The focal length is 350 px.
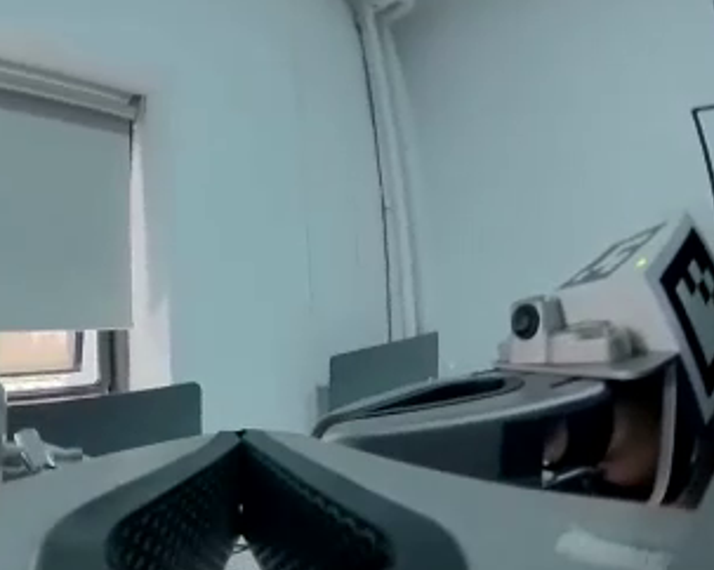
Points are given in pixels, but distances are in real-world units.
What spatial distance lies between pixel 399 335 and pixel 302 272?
0.61 m

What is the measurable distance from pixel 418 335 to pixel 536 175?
0.86 m

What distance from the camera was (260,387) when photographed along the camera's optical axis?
0.95 m

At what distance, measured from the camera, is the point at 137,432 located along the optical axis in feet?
1.82

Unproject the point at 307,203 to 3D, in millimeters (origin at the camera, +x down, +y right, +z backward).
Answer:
(-277, -161, -1185)

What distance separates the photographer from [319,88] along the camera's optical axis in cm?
132.8

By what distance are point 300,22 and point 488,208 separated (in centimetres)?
115.1

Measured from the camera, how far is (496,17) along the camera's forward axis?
1.55m

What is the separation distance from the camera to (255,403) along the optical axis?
0.93 m

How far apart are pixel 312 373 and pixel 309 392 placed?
0.201 feet

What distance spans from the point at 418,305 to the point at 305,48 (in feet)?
3.93

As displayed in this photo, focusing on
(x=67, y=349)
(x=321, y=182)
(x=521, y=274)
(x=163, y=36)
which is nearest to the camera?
(x=163, y=36)

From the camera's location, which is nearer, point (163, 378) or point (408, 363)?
point (163, 378)

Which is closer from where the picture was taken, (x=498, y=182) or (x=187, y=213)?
(x=187, y=213)

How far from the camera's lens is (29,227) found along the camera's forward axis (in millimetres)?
579

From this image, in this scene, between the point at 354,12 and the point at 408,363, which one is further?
the point at 354,12

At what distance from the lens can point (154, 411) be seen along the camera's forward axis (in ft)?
1.93

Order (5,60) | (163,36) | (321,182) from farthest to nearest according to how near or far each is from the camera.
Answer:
(321,182) > (163,36) > (5,60)

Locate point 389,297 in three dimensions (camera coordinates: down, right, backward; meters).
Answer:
(0.056, 0.144, -1.586)

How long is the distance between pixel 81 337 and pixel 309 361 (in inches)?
29.57

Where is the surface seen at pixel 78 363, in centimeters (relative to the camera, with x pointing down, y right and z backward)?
(27.5, -86.4, -89.4)

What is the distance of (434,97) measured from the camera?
171.1 cm

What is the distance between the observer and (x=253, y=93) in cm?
102.0
